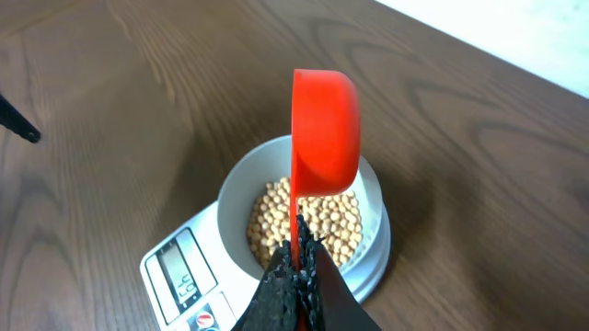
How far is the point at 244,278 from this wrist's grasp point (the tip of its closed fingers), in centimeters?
17.2

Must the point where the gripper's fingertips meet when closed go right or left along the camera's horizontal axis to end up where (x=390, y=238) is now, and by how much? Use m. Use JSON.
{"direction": "right", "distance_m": 0.083}

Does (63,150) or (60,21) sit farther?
(60,21)

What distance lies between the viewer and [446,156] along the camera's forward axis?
300 mm

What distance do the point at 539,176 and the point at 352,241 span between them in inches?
7.61

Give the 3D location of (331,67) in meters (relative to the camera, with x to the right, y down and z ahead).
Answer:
(0.054, -0.131, 0.404)

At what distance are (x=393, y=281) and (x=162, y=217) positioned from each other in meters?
0.242

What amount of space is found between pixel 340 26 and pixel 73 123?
42.8cm

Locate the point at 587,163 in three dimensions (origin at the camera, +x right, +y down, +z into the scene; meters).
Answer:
(0.270, -0.001, 0.270)

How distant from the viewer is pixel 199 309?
9.81 inches

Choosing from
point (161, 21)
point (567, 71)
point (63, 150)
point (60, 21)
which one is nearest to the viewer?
point (567, 71)

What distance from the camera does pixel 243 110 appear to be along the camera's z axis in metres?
0.390

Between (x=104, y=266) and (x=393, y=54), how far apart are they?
0.423 meters

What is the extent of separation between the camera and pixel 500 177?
278 mm

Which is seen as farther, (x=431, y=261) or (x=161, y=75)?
(x=161, y=75)

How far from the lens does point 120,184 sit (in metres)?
0.363

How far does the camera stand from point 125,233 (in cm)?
32.4

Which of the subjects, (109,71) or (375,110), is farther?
(109,71)

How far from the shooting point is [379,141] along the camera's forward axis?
32.6 centimetres

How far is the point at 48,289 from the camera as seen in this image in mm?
306

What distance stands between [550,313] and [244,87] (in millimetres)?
388

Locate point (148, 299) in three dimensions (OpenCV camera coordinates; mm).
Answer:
(-135, 128, 280)

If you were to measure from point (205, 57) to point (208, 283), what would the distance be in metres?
0.353

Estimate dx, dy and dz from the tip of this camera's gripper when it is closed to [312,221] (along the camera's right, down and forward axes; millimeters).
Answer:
(17, 10, 140)

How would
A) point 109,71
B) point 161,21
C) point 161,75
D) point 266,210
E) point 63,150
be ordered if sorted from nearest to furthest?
1. point 266,210
2. point 63,150
3. point 161,75
4. point 109,71
5. point 161,21

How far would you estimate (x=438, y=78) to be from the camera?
0.357m

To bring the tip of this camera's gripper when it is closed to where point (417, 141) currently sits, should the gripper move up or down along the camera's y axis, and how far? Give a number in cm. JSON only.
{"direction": "up", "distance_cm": 5.9}
